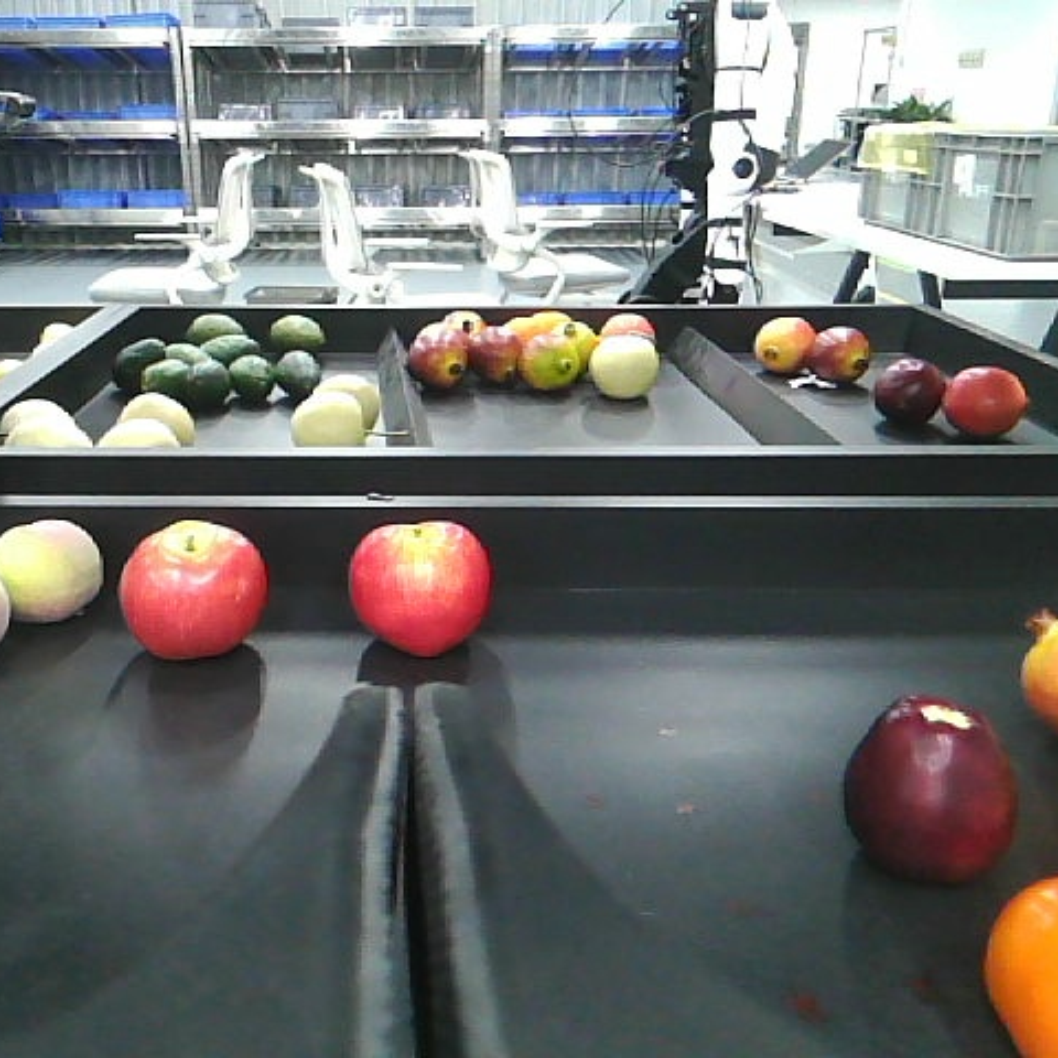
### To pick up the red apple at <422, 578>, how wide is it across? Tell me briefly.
Something like 9.5 cm.

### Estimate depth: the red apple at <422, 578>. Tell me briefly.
Roughly 72.1 cm.

